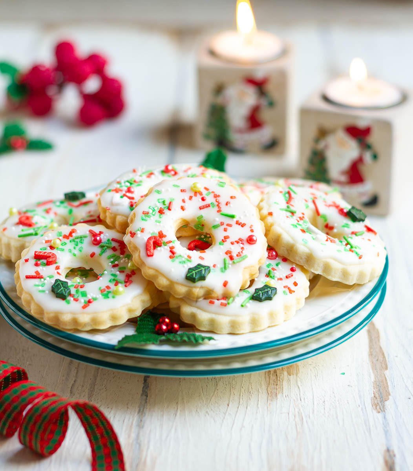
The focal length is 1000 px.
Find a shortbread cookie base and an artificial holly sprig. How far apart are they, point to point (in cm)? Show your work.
Shortbread cookie base: pixel (86, 317), depth: about 37.3 cm
Artificial holly sprig: pixel (159, 331), depth: about 37.3 cm
Difference across the image: about 2.8 cm
Depth difference = 37.3 - 37.3 = 0.0 cm
Straight-line distance = sqrt(difference across the image^2 + depth difference^2) = sqrt(2.8^2 + 0.0^2) = 2.8 cm
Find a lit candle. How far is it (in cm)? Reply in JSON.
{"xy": [361, 89], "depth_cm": 52.5}
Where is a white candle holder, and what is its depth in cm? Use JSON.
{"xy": [243, 103], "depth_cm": 56.5}
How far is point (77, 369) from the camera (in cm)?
40.5
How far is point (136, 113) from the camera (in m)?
0.645
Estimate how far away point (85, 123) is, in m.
0.622
